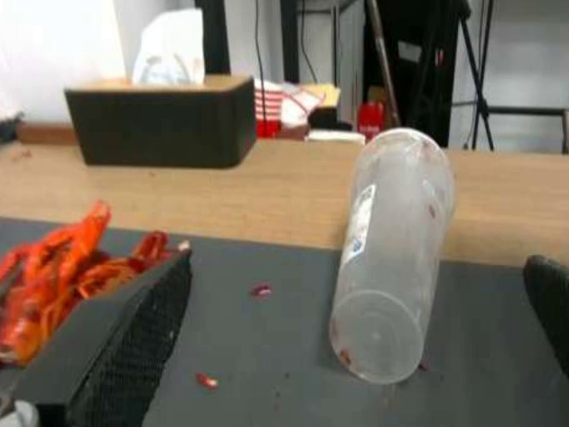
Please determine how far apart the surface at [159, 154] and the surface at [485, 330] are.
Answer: Approx. 17.1 inches
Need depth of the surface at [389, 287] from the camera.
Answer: Approx. 9.1 inches
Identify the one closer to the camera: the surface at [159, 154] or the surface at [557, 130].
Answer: The surface at [159, 154]
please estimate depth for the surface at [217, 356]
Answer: Approx. 11.1 inches
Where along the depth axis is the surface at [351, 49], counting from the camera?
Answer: Approx. 75.9 inches
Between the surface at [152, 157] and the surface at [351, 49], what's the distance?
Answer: Approx. 60.9 inches
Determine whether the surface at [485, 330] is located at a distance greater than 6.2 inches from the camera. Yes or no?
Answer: Yes
